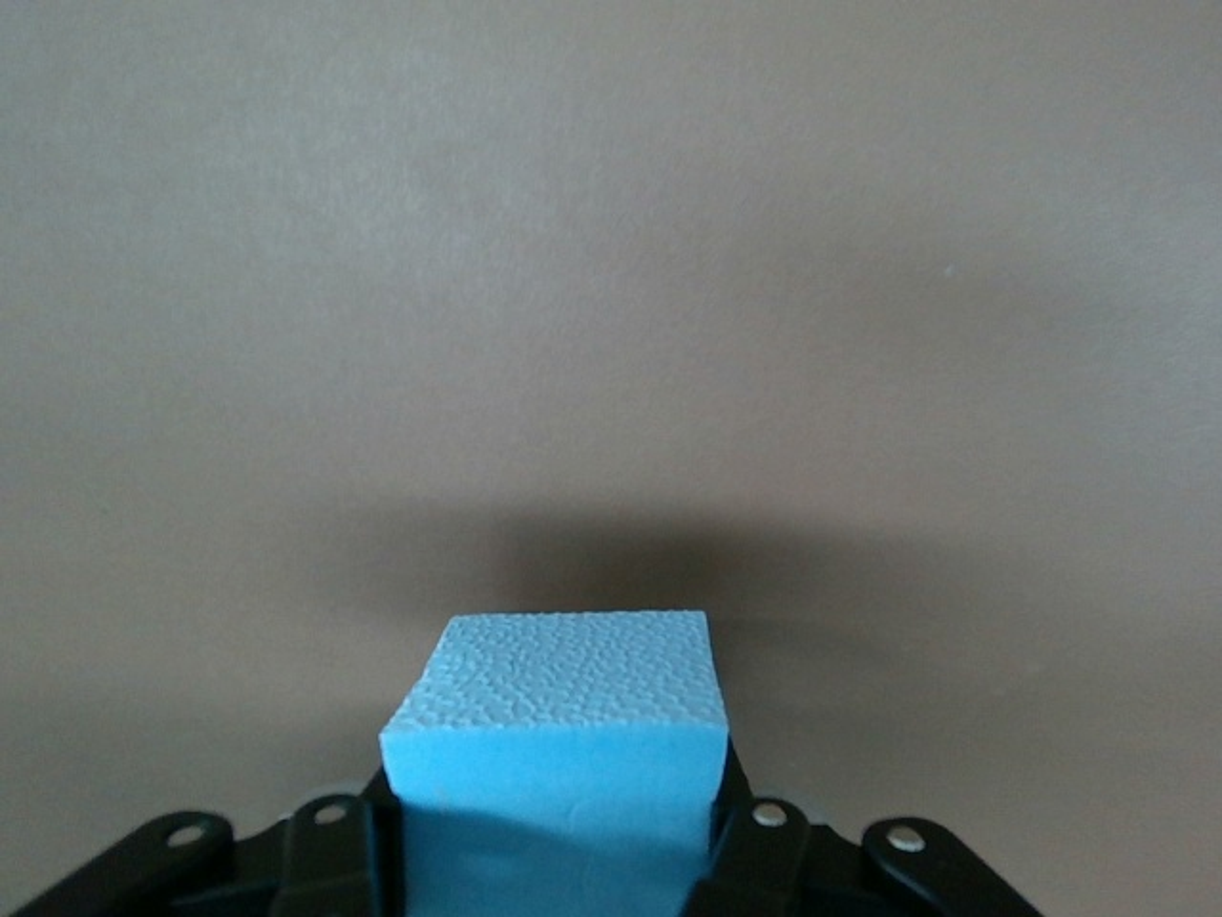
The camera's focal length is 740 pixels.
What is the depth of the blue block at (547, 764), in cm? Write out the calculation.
Real size ≈ 5.7 cm
Edges: (384, 764), (722, 764)
Apparent size = 722 − 384 = 338 px
Distance = focal length × real size / apparent size = 740 × 5.7 / 338 = 12.5 cm
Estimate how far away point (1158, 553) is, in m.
0.201
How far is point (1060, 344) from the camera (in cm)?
18.9
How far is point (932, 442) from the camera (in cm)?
19.1
